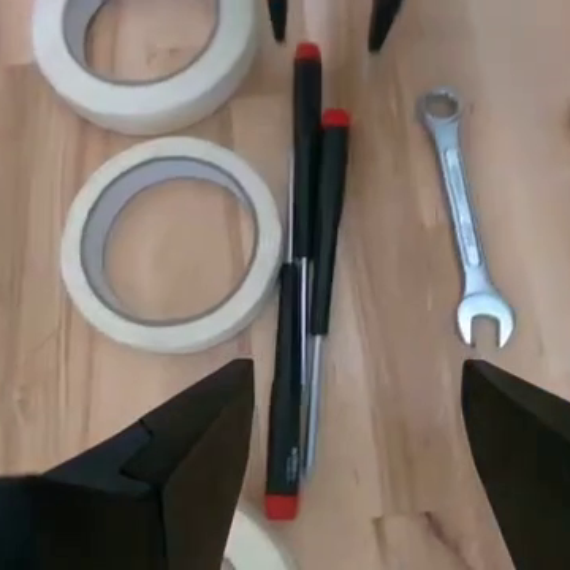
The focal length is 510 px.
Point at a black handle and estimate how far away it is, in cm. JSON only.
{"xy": [334, 117], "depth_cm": 24.4}
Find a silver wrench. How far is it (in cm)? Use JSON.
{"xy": [483, 303], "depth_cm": 23.3}
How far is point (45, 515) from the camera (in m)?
0.035
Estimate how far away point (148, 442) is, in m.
0.066
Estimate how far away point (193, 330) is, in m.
0.219
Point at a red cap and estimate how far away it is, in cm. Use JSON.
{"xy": [282, 504], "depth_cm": 20.7}
